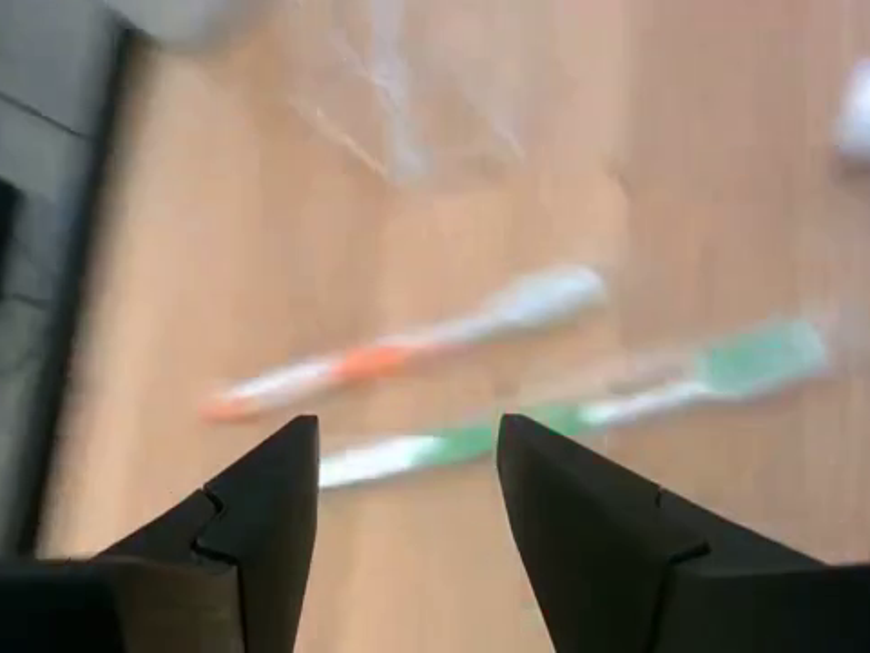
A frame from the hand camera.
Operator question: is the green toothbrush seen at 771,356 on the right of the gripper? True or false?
true
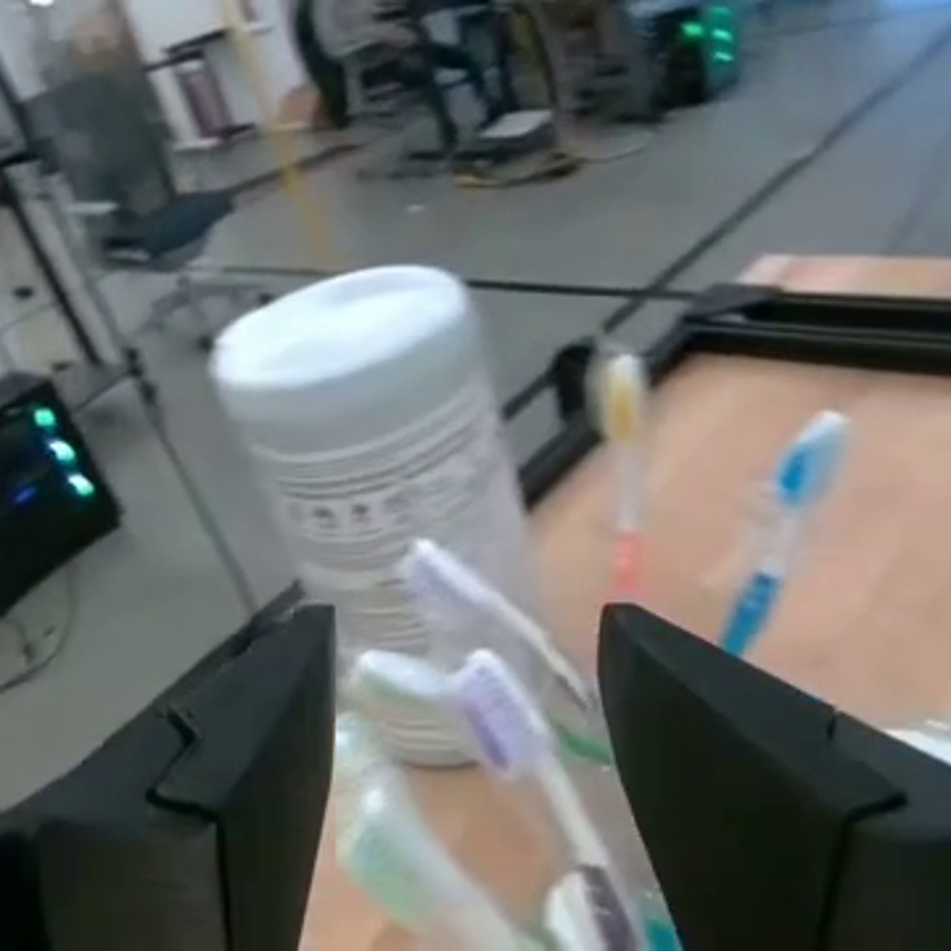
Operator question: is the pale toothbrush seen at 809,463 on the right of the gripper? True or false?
true
